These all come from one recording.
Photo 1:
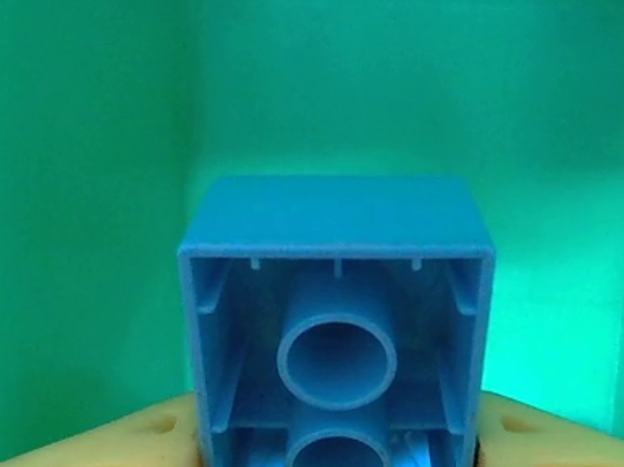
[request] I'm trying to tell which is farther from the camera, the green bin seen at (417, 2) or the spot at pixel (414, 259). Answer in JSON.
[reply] {"estimate": "green bin seen at (417, 2)"}
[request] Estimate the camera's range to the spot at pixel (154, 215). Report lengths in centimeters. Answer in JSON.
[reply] {"estimate_cm": 12.6}
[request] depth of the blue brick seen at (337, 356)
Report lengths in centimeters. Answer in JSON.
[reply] {"estimate_cm": 8.1}
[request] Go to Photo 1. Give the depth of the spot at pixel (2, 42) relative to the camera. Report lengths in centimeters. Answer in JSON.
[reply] {"estimate_cm": 7.6}
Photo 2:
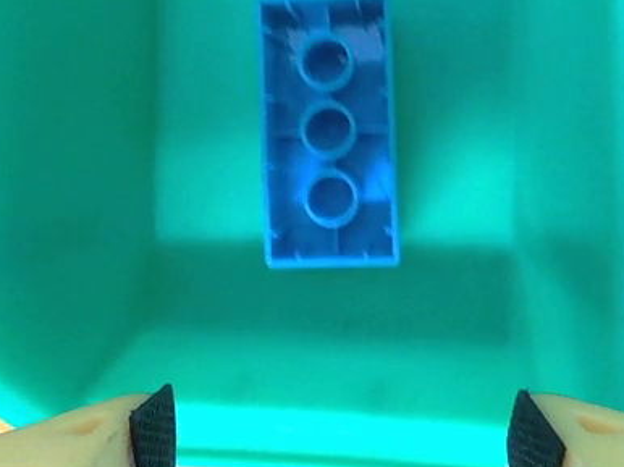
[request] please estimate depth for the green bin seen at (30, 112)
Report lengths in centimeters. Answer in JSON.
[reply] {"estimate_cm": 12.0}
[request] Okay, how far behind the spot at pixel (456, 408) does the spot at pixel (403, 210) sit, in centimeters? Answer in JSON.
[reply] {"estimate_cm": 3.3}
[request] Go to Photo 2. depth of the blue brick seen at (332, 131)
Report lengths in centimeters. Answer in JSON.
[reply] {"estimate_cm": 15.0}
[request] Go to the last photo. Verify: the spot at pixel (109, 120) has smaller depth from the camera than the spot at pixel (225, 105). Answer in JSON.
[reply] {"estimate": true}
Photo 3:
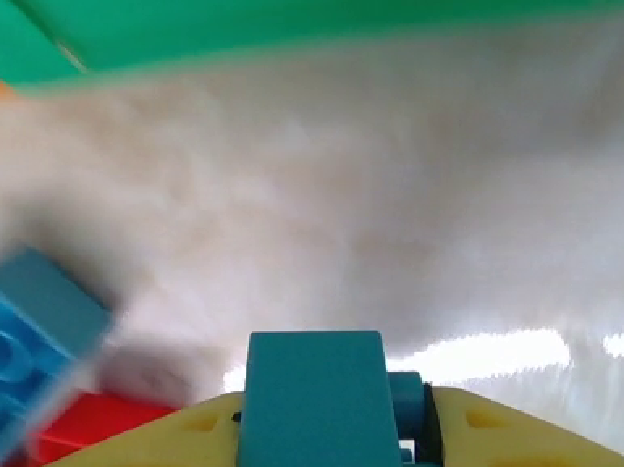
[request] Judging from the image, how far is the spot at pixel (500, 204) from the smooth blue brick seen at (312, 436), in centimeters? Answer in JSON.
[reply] {"estimate_cm": 7.9}
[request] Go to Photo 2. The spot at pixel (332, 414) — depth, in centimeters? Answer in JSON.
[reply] {"estimate_cm": 13.6}
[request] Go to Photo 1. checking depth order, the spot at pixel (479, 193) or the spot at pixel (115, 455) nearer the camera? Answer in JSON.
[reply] {"estimate": "spot at pixel (115, 455)"}
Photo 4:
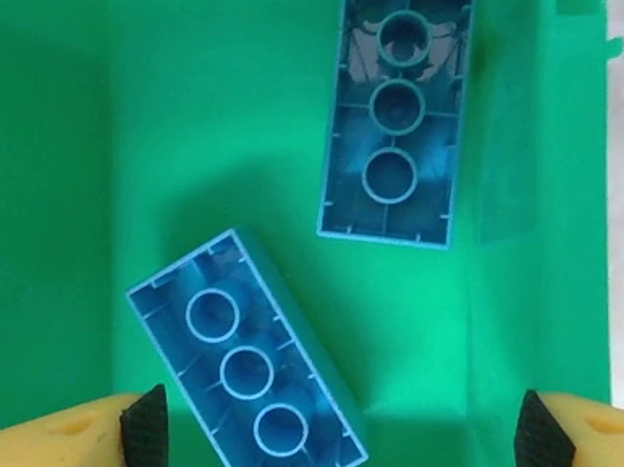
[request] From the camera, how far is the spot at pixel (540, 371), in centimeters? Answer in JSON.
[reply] {"estimate_cm": 9.8}
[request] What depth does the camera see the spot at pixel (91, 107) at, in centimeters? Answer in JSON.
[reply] {"estimate_cm": 16.6}
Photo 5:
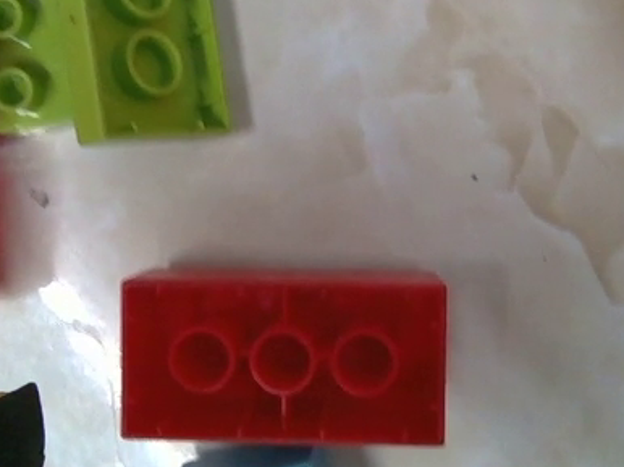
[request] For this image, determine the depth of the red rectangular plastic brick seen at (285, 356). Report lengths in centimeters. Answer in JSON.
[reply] {"estimate_cm": 12.6}
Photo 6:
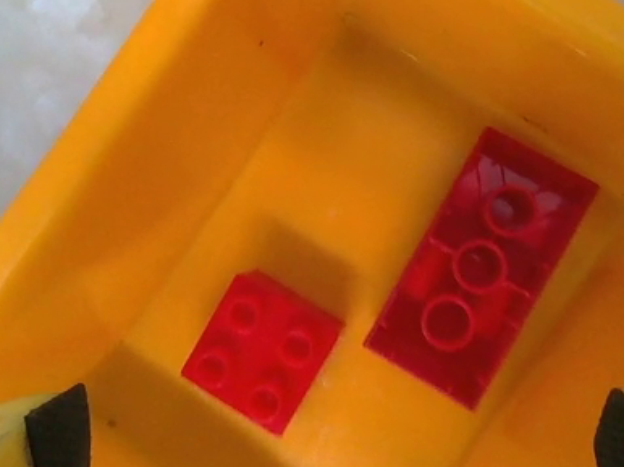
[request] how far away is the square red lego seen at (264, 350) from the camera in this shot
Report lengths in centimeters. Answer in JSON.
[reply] {"estimate_cm": 16.8}
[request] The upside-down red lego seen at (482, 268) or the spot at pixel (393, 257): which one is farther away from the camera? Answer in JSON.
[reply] {"estimate": "spot at pixel (393, 257)"}
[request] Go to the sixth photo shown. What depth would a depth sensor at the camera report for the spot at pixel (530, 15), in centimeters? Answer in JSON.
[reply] {"estimate_cm": 10.7}
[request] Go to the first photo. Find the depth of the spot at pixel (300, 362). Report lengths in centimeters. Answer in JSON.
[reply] {"estimate_cm": 7.8}
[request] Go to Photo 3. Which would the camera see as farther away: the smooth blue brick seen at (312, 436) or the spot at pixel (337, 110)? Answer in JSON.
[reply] {"estimate": "spot at pixel (337, 110)"}
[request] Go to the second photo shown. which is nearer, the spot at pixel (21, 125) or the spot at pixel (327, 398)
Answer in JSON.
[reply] {"estimate": "spot at pixel (21, 125)"}
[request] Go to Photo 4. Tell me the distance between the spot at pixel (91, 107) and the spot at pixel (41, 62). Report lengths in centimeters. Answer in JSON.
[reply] {"estimate_cm": 2.5}
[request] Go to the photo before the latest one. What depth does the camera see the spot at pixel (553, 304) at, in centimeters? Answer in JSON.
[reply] {"estimate_cm": 14.4}
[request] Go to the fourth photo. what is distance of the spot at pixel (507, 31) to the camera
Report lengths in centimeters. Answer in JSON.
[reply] {"estimate_cm": 11.6}
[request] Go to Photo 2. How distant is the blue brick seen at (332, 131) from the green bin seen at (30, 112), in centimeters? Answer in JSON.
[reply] {"estimate_cm": 6.5}
